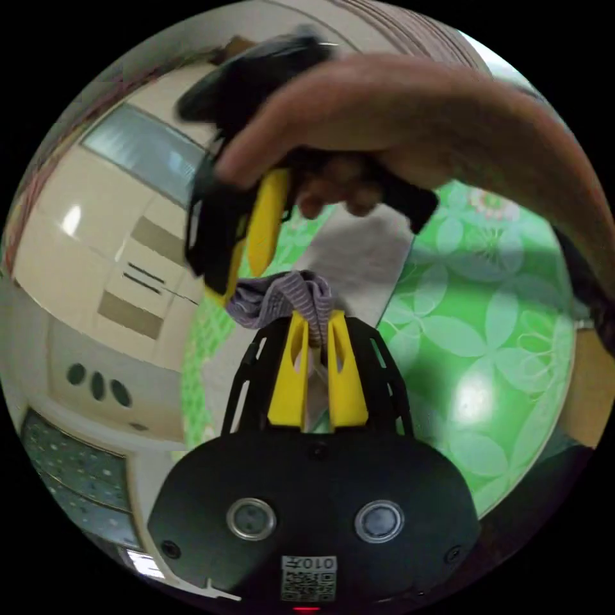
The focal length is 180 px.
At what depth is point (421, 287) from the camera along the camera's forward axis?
22.6cm
